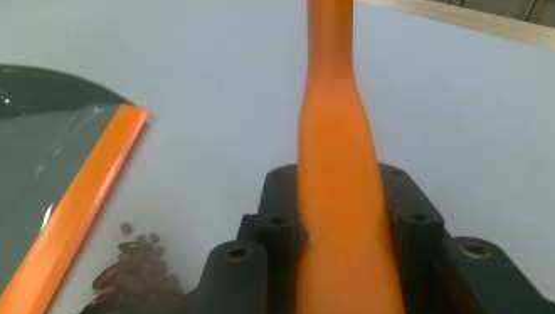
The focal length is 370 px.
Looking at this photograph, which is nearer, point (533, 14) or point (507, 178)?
point (507, 178)

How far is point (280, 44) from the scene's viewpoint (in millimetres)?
320

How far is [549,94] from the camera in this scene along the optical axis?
0.25 metres

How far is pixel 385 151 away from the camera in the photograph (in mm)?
215

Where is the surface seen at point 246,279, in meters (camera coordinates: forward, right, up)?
(0.062, -0.005, -0.021)

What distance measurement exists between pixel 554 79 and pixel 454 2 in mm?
1195

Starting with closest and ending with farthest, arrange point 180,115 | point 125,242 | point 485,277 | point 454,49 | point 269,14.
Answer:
point 485,277 < point 125,242 < point 180,115 < point 454,49 < point 269,14

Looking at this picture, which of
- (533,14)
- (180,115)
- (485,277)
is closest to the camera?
(485,277)

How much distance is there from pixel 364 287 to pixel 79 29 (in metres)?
0.38

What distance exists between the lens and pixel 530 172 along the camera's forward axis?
0.648 ft

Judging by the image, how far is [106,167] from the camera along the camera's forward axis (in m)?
0.21

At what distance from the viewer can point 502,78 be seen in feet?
0.88

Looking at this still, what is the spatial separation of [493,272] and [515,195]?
155 mm

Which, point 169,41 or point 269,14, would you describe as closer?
point 169,41

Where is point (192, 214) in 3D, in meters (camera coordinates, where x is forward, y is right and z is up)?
(0.189, -0.043, -0.029)

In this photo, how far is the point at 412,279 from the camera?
75 mm

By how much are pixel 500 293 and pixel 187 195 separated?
0.17 m

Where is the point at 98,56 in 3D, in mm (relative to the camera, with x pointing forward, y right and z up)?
(318, -149, 84)

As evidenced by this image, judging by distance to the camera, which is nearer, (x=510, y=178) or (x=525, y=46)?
(x=510, y=178)

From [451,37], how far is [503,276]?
1.011 ft

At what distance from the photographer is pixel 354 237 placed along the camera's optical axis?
0.262ft

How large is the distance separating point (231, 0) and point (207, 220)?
0.29 meters

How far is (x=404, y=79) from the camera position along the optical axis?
271 millimetres
